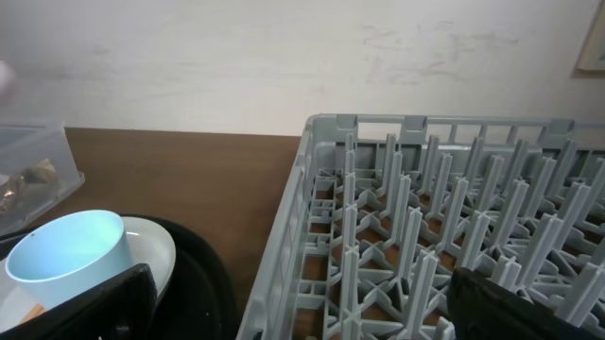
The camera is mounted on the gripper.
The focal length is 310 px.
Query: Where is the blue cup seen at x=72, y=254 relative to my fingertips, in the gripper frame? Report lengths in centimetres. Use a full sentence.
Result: The gripper should go 20.2 cm to the left, 10.9 cm down and 13.9 cm forward.
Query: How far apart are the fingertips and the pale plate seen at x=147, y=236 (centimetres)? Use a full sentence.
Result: Distance from the claw tips to the pale plate seen at x=147, y=236 is estimated at 32.1 cm.
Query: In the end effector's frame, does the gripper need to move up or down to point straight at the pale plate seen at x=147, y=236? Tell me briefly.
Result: Shift down.
